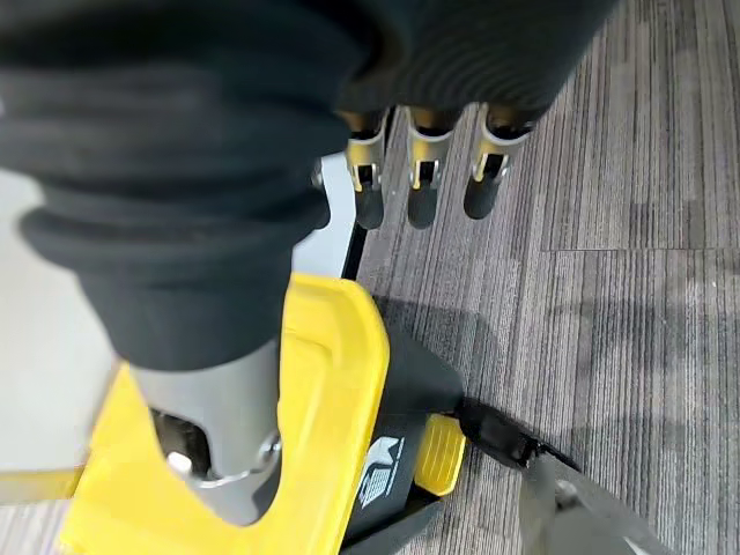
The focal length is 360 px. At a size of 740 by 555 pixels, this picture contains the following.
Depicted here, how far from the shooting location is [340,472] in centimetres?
26.8

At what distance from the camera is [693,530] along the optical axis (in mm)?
465

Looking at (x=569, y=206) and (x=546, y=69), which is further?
(x=569, y=206)

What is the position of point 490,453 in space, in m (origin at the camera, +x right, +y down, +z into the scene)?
(0.218, 0.253, 0.585)

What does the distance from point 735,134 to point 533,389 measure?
0.508 metres

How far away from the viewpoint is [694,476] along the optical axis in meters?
0.480

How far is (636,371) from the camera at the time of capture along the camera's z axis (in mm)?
541

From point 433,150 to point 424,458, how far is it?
0.551 m

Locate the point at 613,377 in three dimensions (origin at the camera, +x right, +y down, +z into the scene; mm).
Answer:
(390, 123, 552)

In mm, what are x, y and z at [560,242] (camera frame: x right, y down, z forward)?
(359, -93, 639)

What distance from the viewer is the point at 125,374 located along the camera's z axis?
402mm

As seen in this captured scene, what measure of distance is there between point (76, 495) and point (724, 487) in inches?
30.48

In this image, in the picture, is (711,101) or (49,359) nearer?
(49,359)

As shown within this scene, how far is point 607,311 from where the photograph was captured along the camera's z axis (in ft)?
1.898

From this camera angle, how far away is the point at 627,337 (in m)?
0.558

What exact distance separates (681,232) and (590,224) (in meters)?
0.122

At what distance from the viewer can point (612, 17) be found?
27.87 inches

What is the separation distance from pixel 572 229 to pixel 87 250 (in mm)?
727

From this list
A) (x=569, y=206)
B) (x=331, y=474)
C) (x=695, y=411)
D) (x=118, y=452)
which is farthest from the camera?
(x=569, y=206)

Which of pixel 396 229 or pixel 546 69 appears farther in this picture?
pixel 396 229

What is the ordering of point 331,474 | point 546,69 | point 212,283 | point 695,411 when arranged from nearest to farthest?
point 212,283
point 546,69
point 331,474
point 695,411

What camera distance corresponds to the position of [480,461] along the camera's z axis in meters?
0.593

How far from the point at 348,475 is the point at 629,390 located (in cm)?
49.1
